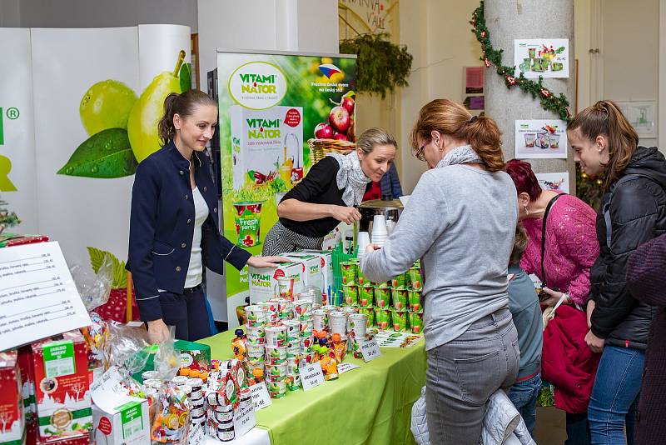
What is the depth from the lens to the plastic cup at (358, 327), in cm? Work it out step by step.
Opposite edges: (357, 313), (357, 339)
Actual size across the view ≈ 9.3 cm
Size in the image = 339 − 313 = 26 px
Focal length ≈ 700 px
Distance = focal length × actual size / size in the image = 700 × 9.3 / 26 = 250.4 cm
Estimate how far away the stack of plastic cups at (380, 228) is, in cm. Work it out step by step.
Opposite edges: (383, 214), (378, 246)
Actual size across the view ≈ 12.3 cm
Size in the image = √((383 − 378)² + (246 − 214)²) = 32 px
Distance = focal length × actual size / size in the image = 700 × 12.3 / 32 = 269.1 cm
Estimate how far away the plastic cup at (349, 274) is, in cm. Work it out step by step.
Opposite edges: (349, 260), (349, 285)
Actual size across the view ≈ 10.4 cm
Size in the image = 285 − 260 = 25 px
Distance = focal length × actual size / size in the image = 700 × 10.4 / 25 = 291.2 cm
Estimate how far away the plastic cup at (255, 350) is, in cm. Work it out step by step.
Opposite edges: (246, 351), (265, 351)
Actual size across the view ≈ 5.7 cm
Size in the image = 265 − 246 = 19 px
Distance = focal length × actual size / size in the image = 700 × 5.7 / 19 = 210.0 cm
